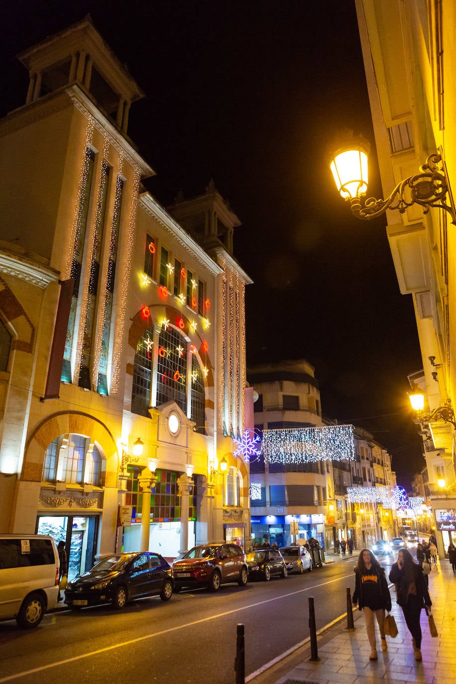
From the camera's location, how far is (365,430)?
69500mm

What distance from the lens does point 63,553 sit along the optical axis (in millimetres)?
16625

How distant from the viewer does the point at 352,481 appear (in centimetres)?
5919

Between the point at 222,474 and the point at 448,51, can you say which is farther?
the point at 222,474

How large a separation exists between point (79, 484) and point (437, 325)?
1366 cm

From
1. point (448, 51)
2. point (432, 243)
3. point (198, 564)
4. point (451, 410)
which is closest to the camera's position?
point (448, 51)

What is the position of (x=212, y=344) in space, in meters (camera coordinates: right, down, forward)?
(-0.99, 0.15, 30.72)

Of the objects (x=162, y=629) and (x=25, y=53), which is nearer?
(x=162, y=629)

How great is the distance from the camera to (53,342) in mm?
17047

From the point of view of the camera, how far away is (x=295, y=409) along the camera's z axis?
156 feet

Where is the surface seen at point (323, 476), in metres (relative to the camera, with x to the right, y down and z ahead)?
(9.54, 13.43, 47.03)

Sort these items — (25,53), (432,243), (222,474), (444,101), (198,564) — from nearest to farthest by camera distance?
(444,101), (432,243), (198,564), (25,53), (222,474)

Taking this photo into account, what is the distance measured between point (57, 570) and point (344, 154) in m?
11.5

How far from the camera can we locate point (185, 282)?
2841 cm

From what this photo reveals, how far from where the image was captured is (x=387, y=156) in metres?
10.4

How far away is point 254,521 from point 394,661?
38870 millimetres

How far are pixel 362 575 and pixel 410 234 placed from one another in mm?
6729

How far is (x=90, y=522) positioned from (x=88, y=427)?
12.2ft

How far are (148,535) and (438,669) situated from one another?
16.8 meters

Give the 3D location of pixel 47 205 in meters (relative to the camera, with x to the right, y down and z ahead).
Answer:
(-7.36, -5.55, 19.16)

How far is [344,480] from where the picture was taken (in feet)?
183

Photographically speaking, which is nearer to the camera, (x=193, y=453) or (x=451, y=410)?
(x=451, y=410)

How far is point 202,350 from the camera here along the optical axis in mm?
29109
